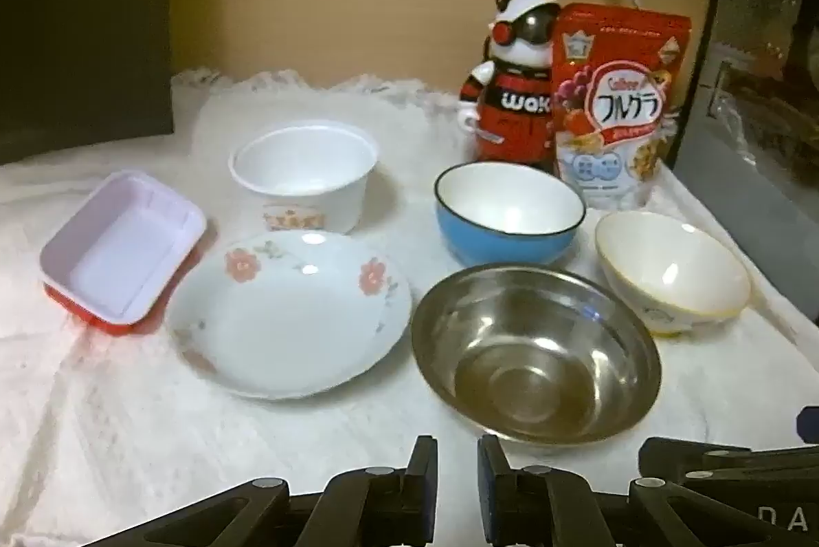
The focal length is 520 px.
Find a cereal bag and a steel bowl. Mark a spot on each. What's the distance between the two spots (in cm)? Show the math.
Cereal bag: pixel (617, 59), depth ≈ 52.0 cm
Steel bowl: pixel (537, 354), depth ≈ 40.4 cm
Difference across the image ≈ 34.9 cm
Depth difference = 52.0 - 40.4 = 11.6 cm
Total distance = sqrt(difference across the image^2 + depth difference^2) = sqrt(34.9^2 + 11.6^2) = 36.8 cm
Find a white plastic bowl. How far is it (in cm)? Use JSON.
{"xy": [308, 168], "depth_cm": 54.4}
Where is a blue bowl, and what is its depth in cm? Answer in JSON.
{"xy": [499, 211], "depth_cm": 52.3}
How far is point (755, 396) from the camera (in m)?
0.40
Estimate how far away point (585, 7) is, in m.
0.46
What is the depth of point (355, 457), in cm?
32.2
